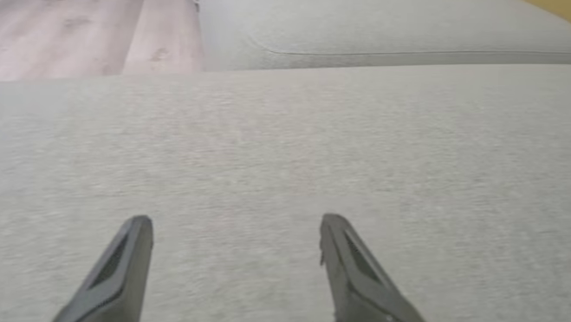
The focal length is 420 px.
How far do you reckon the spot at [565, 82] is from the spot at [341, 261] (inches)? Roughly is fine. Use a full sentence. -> Taking depth into account, the spot at [565, 82] and the spot at [341, 261] are 15 in apart.
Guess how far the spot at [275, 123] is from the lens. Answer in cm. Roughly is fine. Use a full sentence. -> The distance from the camera to the spot at [275, 123] is 27 cm.
